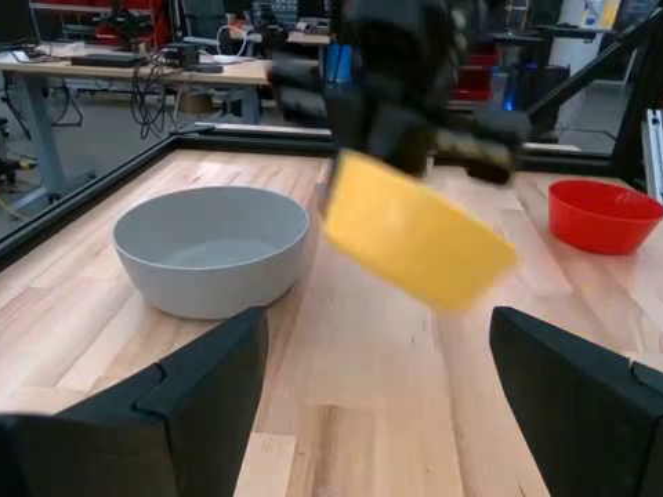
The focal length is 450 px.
1. If the photo were rotated a quarter turn counterclockwise, would the grey bowl located at <207, 240> end up nearer the bottom or top?
bottom
2. Which direction, left or right, would a camera pan that heads away from the grey bowl located at <207, 240>?
right
3. Which vertical edge of the frame is the closest one to the red bowl located at <591, 227>, right or left?
right
